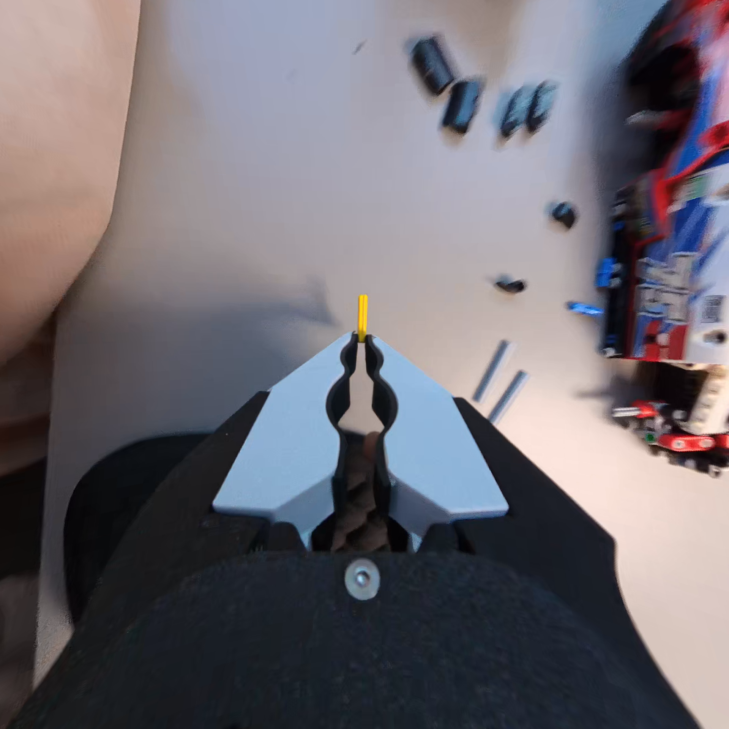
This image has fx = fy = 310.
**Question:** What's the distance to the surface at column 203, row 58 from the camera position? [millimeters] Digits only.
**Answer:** 153

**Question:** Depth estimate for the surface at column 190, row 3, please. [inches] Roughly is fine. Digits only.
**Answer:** 6

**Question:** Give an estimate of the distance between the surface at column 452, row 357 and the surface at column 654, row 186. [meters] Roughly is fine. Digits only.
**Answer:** 0.13

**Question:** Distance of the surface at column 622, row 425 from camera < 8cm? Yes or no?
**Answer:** No

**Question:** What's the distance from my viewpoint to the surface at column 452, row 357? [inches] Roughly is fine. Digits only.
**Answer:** 7

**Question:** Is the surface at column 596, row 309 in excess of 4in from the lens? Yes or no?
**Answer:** Yes

